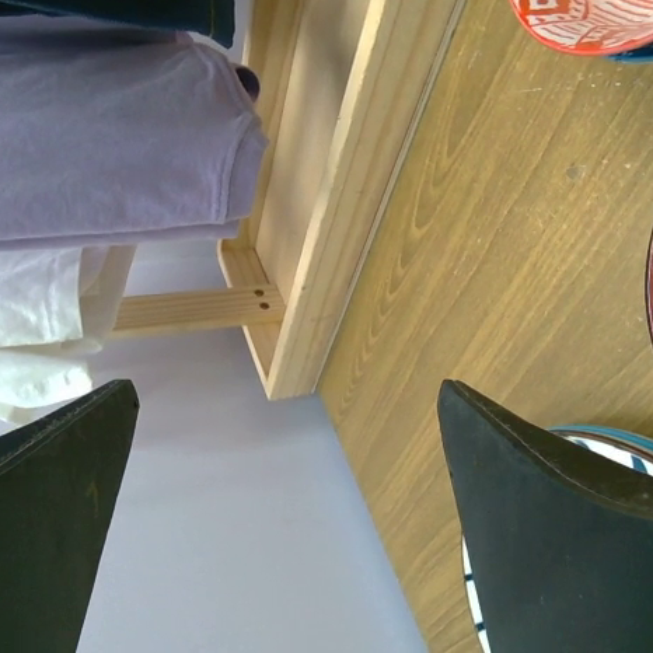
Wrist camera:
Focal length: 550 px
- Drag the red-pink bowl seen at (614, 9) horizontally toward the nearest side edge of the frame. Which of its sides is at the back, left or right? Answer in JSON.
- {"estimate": "left"}
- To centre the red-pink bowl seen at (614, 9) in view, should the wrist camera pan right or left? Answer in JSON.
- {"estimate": "right"}
